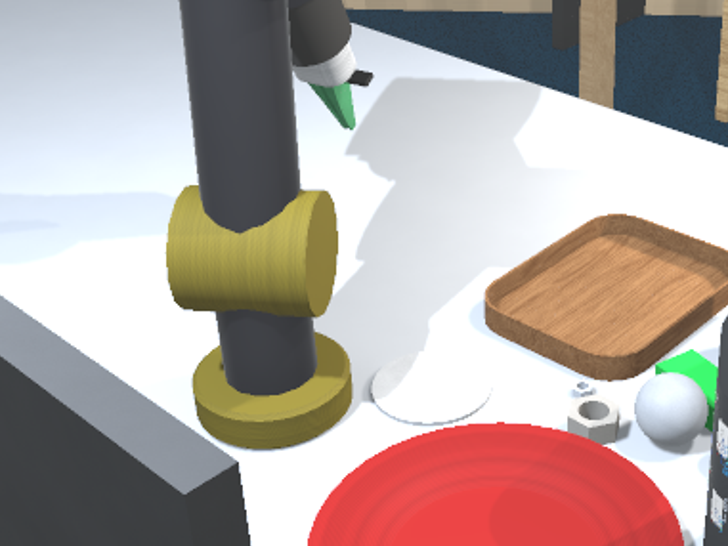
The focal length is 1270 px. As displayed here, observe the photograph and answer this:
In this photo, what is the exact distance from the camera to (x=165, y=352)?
1.146 metres

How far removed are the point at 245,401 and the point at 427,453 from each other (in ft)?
0.499

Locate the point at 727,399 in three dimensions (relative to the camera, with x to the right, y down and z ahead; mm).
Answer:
(229, 81, 789)

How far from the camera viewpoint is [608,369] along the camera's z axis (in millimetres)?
1052

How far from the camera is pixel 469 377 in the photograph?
3.518 feet

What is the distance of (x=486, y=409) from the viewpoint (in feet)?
3.409

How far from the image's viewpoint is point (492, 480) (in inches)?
37.64

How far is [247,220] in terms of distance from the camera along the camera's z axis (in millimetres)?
943

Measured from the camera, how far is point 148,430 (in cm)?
41.0

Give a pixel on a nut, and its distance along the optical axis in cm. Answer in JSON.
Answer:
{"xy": [595, 419], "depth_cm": 101.3}

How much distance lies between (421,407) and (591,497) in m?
0.175

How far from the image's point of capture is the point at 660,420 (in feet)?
3.120

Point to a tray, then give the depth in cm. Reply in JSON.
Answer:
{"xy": [612, 296], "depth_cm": 116.2}

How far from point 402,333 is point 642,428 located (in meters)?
0.260

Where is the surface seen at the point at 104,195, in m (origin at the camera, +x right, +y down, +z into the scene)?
(-0.283, -0.085, 1.415)
